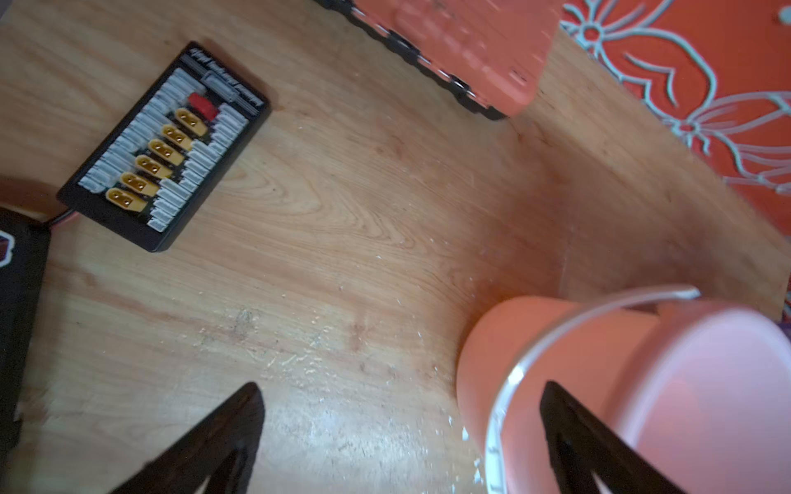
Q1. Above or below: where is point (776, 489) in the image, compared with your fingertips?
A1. below

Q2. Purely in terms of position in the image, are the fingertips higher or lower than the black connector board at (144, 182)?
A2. lower

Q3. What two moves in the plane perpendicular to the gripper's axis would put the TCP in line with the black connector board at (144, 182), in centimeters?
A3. 18.9 to the left; 3.1 up

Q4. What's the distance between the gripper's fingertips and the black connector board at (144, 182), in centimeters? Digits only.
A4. 23.6

